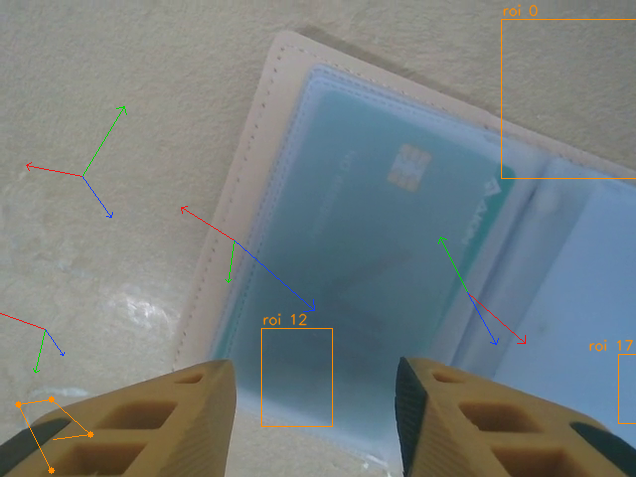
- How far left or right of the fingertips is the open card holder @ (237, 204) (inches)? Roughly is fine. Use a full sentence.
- Compared with the fingertips, the open card holder @ (237, 204) sits off to the side by 1 inch to the left.
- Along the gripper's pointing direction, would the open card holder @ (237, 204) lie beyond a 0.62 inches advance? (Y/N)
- Y
